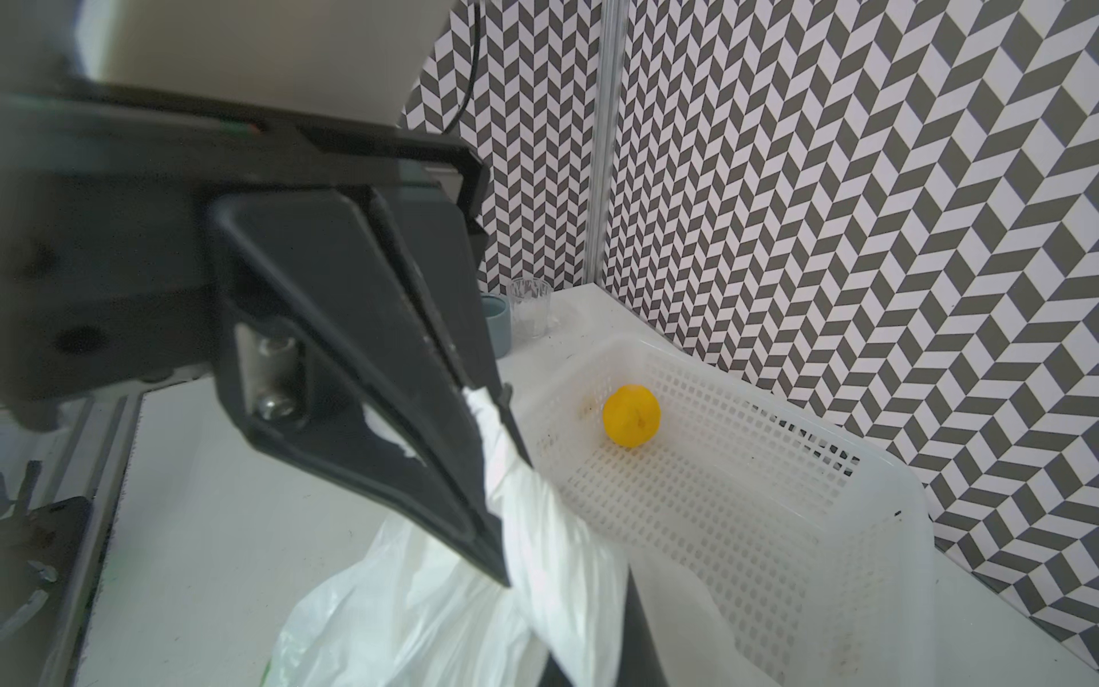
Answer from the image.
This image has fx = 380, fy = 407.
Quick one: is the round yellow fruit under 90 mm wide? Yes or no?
Yes.
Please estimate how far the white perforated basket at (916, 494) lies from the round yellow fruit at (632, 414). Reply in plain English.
My estimate is 274 mm.
